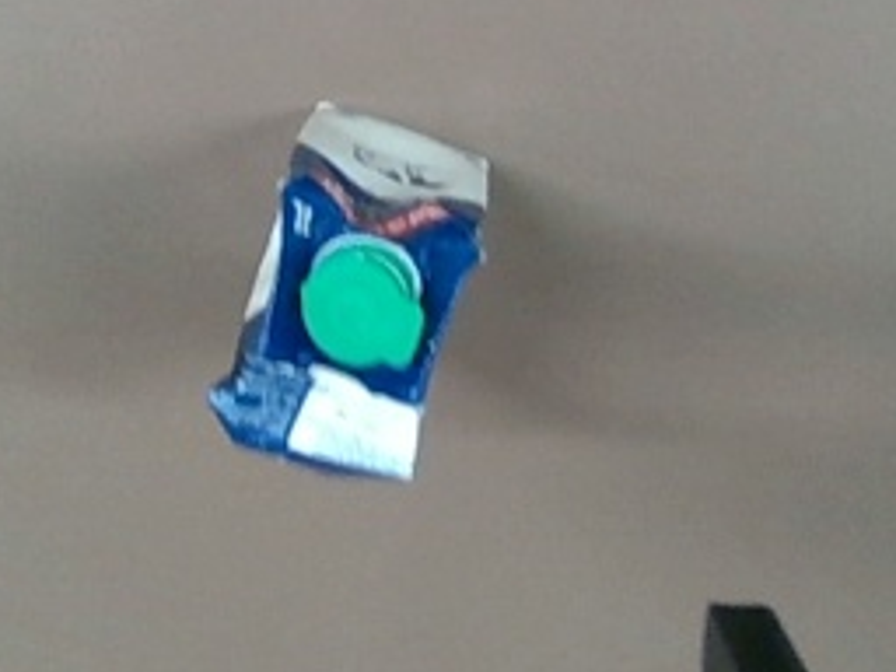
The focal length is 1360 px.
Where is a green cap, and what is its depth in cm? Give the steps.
Pixel: (365, 288)
Edges: (364, 236), (364, 365)
Size in pixels = 365 − 236 = 129 px
True size ≈ 3.5 cm
Distance = focal length × true size ÷ size in pixels = 1360 × 3.5 ÷ 129 = 36.9 cm
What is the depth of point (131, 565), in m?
0.590
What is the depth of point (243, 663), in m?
0.593
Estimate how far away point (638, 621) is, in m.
0.581
